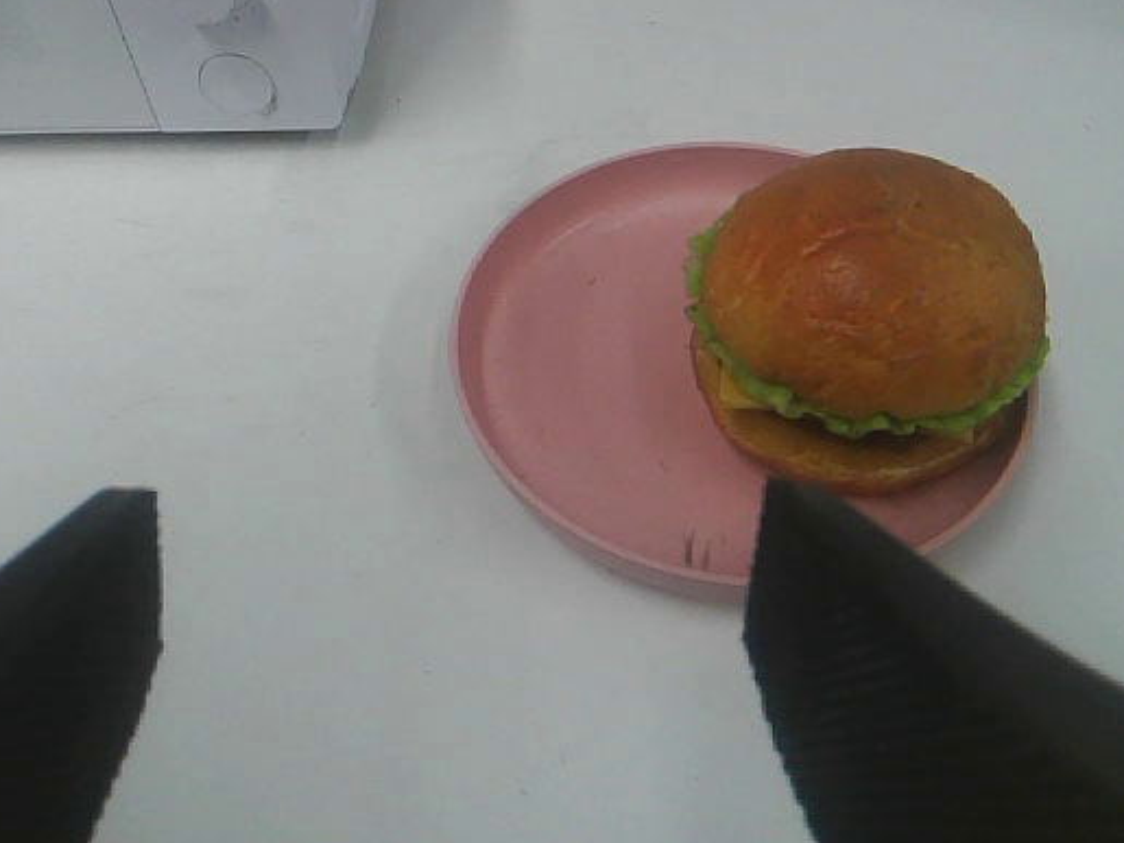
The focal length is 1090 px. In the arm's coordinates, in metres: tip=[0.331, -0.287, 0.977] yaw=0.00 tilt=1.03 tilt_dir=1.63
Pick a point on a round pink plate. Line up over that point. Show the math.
Round pink plate: pixel (577, 370)
Spot straight below the gripper: below the picture
Gap right in the picture ~ 0.032 m
Gap up in the picture ~ 0.193 m
Picture right, in the arm's axes = (cos(yaw), sin(yaw)) = (cos(0.00), sin(0.00)) = (1.000, 0.000)
Picture up, in the arm's axes = (-sin(yaw), cos(yaw)) = (0.000, 1.000)
Move = gap right * picture right + gap up * picture up = 0.032 * (1.000, 0.000) + 0.193 * (0.000, 1.000) = (0.032, 0.193) m
Target = tip + move = (0.331, -0.287) + (0.032, 0.193) = (0.363, -0.094) m
Length of the move = sqrt(0.032**2 + 0.193**2) = 0.196 m
Lined up already (within 0.02 m)? 0.196 >= 0.02, so no
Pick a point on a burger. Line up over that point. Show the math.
Burger: pixel (869, 317)
Spot straight below the gripper: below the picture
Gap right in the picture ~ 0.116 m
Gap up in the picture ~ 0.146 m
Picture right, in the arm's axes = (cos(yaw), sin(yaw)) = (cos(0.00), sin(0.00)) = (1.000, 0.000)
Picture up, in the arm's axes = (-sin(yaw), cos(yaw)) = (0.000, 1.000)
Move = gap right * picture right + gap up * picture up = 0.116 * (1.000, 0.000) + 0.146 * (0.000, 1.000) = (0.116, 0.146) m
Target = tip + move = (0.331, -0.287) + (0.116, 0.146) = (0.447, -0.141) m
Length of the move = sqrt(0.116**2 + 0.146**2) = 0.186 m
Lined up already (within 0.02 m)? 0.186 >= 0.02, so no
